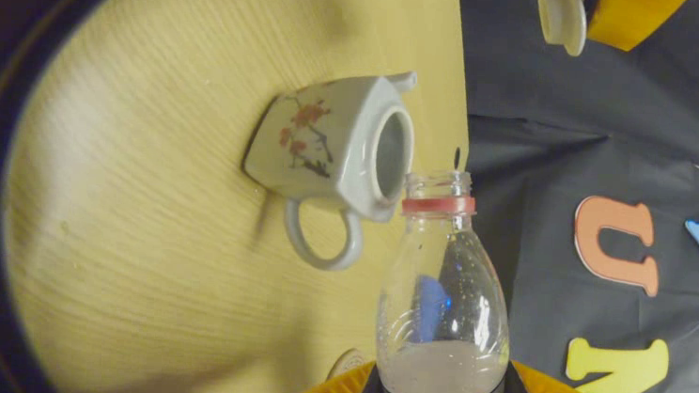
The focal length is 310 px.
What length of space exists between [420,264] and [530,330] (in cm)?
57.7

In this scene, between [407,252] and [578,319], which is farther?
[578,319]

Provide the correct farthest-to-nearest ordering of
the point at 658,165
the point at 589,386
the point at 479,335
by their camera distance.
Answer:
the point at 658,165
the point at 589,386
the point at 479,335

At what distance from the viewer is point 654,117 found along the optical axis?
0.54m

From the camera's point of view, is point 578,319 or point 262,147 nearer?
point 262,147

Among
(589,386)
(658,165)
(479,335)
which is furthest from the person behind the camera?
(658,165)

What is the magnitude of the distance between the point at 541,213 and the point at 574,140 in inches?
10.26

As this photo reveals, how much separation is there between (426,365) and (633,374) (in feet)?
2.26

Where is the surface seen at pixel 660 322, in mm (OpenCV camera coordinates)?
(689, 293, 372)

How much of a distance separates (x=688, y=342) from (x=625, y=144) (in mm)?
621

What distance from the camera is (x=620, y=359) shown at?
36.8 cm

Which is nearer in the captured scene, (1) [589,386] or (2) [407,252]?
(2) [407,252]

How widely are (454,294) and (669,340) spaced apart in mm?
758

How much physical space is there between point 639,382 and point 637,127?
782mm

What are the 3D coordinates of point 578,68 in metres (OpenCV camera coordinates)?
(0.531, -0.420, 0.580)

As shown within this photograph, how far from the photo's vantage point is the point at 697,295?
1.140ft

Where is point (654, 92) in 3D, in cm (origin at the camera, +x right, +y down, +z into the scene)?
(77.3, -40.6, 50.4)

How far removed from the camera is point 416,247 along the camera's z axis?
0.11m

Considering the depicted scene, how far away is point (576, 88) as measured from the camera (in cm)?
61.5

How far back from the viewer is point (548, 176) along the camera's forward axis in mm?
617

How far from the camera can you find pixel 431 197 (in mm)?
112

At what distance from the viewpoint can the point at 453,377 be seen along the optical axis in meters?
0.09

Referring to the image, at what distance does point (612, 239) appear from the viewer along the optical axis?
52.2 cm
